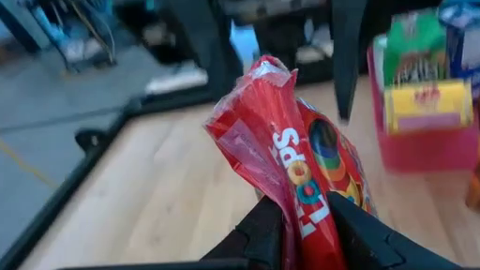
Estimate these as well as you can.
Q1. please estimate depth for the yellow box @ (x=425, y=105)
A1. 28.5 centimeters

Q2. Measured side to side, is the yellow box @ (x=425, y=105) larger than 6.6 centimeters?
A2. No

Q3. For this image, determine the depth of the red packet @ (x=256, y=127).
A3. 9.4 centimeters

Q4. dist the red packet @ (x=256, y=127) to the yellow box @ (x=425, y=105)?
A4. 24.4 centimeters

